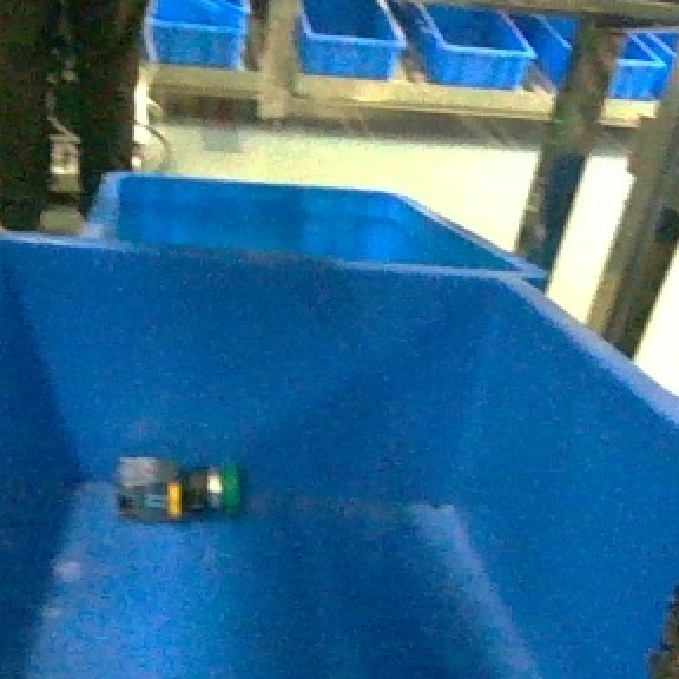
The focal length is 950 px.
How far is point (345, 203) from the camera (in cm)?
105.3
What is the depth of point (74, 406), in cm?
62.9
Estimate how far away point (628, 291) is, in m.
1.009
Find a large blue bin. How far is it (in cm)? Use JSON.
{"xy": [142, 208], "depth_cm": 101.3}
